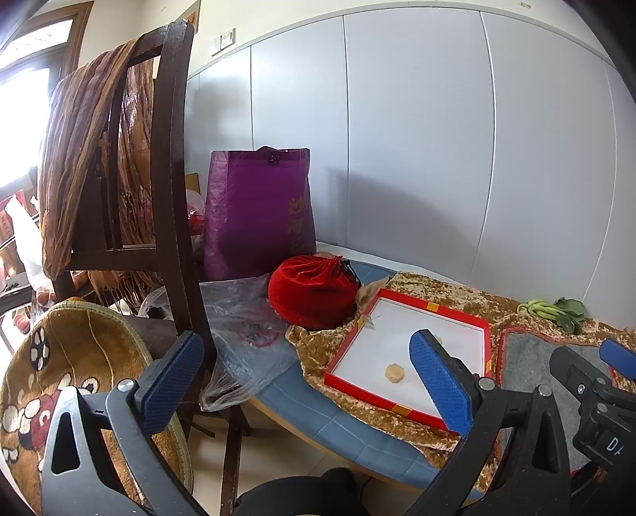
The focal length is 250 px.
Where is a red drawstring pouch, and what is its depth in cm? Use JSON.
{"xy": [312, 293], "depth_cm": 42.4}
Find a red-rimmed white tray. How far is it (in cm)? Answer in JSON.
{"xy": [372, 346], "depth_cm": 39.8}
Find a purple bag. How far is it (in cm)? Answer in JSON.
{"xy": [259, 219], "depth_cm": 46.9}
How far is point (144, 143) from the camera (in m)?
0.31
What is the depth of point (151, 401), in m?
0.06
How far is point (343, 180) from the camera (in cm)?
67.8
